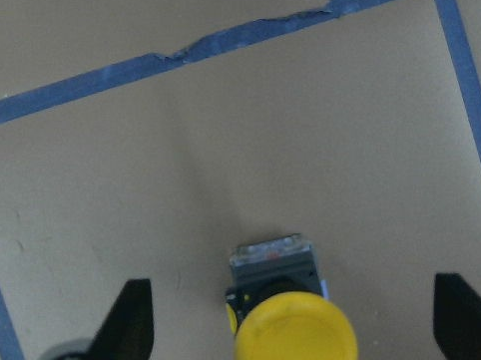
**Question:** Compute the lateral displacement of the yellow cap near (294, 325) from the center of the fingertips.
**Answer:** 0.2 cm right

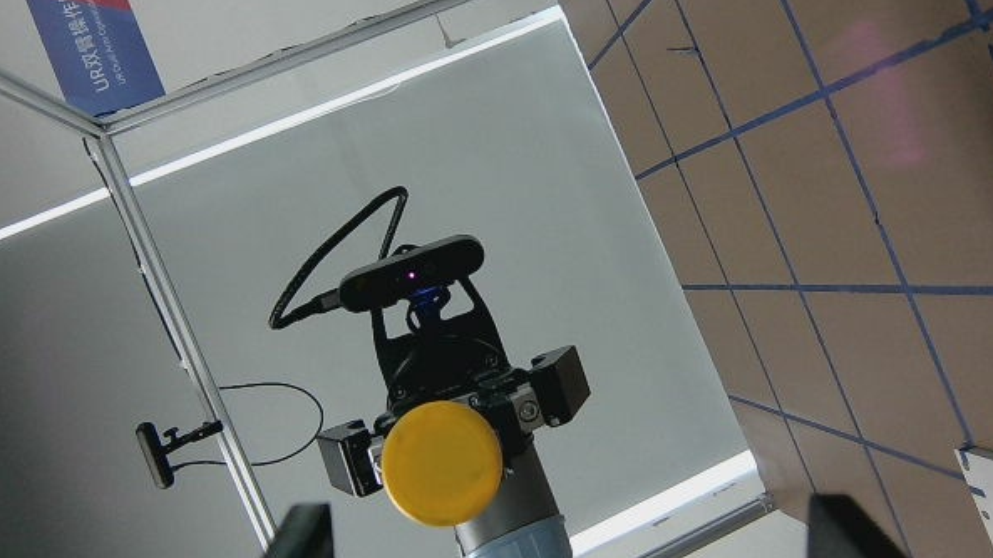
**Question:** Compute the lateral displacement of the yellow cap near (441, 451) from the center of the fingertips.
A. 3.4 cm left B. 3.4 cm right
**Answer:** A

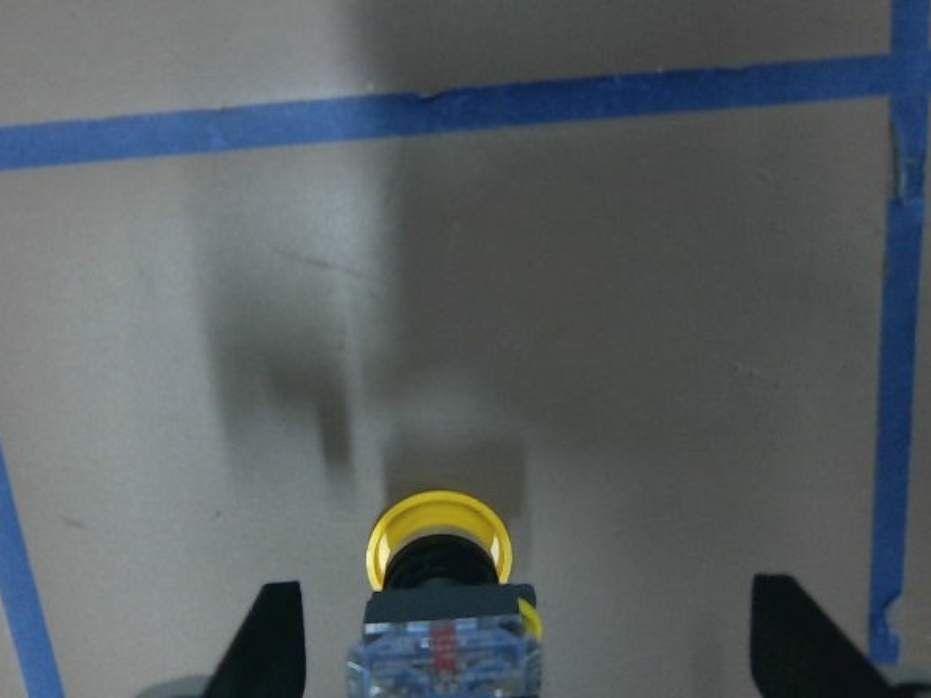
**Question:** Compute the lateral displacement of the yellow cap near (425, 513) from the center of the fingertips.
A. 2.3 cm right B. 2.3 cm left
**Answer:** B

